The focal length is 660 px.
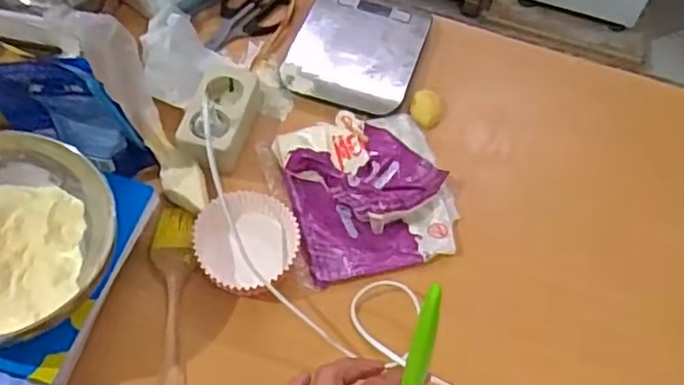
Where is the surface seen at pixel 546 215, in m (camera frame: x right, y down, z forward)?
(0.238, 0.027, 0.765)

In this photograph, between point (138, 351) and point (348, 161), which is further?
point (348, 161)

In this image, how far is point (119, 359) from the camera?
0.556 metres

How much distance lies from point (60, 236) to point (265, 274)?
0.562 ft

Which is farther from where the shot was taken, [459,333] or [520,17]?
[520,17]

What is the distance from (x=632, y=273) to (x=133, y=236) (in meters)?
0.514

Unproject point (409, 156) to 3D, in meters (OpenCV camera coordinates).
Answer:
(0.066, -0.035, 0.642)

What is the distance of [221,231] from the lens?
1.964ft

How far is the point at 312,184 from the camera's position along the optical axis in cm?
65.5

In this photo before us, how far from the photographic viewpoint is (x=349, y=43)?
0.750m

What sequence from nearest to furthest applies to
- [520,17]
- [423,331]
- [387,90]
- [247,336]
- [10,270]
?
1. [423,331]
2. [10,270]
3. [247,336]
4. [387,90]
5. [520,17]

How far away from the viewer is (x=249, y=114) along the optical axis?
2.304 ft

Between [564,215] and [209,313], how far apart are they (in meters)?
0.419

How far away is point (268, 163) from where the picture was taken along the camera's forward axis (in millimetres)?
677

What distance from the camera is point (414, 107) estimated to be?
2.334 feet

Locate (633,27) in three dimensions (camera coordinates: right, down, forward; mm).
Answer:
(785, -444, 1776)

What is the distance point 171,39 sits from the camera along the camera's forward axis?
0.701 m

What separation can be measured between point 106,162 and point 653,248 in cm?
56.5

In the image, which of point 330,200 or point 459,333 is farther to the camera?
point 459,333

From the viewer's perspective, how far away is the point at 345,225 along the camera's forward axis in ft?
2.075

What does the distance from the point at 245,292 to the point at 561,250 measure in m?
0.373

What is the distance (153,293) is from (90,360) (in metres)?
0.073

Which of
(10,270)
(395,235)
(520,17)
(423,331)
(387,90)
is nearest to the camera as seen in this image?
(423,331)
